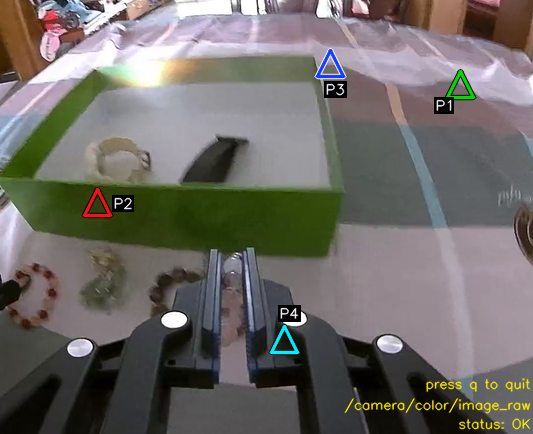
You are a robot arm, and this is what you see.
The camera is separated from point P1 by 39.9 cm.
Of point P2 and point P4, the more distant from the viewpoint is point P2.
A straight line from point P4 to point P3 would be 48.1 cm long.
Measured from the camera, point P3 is 45.8 cm away.
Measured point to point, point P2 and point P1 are 52.1 cm apart.
